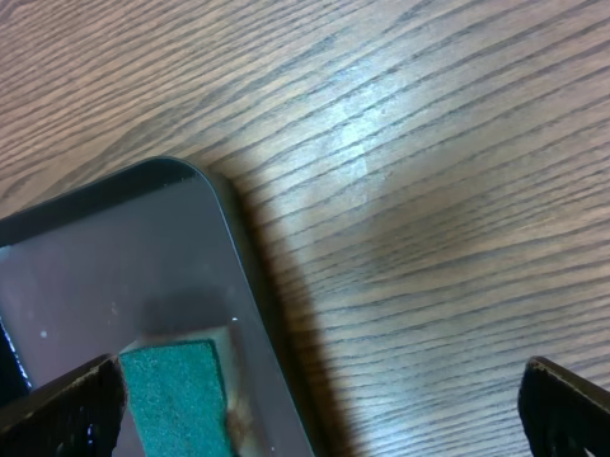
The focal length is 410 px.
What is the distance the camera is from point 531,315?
0.196 meters

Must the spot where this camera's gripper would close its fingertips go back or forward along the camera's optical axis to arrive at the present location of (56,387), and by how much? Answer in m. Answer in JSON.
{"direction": "back", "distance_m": 0.019}

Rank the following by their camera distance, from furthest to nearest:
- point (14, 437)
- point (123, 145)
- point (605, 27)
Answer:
point (123, 145), point (605, 27), point (14, 437)

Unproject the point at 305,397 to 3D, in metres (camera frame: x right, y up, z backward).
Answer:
(0.000, -0.093, -0.226)

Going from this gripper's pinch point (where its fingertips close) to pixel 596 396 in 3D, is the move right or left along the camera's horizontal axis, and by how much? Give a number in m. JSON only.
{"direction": "right", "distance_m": 0.048}

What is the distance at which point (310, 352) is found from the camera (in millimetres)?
223

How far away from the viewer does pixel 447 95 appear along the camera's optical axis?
0.614 feet

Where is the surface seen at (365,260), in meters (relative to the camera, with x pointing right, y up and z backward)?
(0.031, -0.016, -0.208)

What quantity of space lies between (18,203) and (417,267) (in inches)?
8.98

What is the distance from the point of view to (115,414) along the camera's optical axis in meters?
0.093

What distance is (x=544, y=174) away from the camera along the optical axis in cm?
18.4

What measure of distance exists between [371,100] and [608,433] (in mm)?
161

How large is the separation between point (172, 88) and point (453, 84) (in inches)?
5.45

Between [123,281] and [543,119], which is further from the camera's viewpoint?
[123,281]

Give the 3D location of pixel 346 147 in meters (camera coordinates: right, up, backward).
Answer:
(0.020, 0.039, -0.200)

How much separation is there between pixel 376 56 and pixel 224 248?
0.122 meters

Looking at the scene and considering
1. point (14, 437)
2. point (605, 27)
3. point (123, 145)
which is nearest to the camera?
point (14, 437)

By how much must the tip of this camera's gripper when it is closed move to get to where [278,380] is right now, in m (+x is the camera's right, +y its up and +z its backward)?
(-0.018, -0.049, -0.133)

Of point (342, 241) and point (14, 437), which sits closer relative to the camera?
point (14, 437)

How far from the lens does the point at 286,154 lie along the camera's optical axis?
207 mm

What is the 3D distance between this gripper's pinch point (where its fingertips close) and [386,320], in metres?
0.123

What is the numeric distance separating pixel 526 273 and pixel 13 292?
0.288 metres

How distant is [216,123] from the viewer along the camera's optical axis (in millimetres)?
211

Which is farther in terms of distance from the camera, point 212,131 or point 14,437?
point 212,131

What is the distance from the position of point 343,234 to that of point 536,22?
12.8 cm

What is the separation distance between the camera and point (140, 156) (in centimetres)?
22.3

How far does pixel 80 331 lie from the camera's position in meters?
0.247
